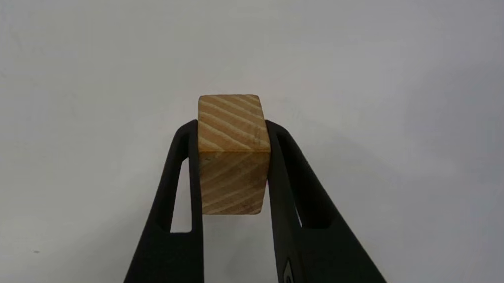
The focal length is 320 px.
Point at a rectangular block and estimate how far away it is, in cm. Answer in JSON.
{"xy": [234, 153], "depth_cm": 11.1}
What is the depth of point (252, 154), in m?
0.11
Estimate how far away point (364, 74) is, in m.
0.16
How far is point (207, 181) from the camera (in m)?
0.12
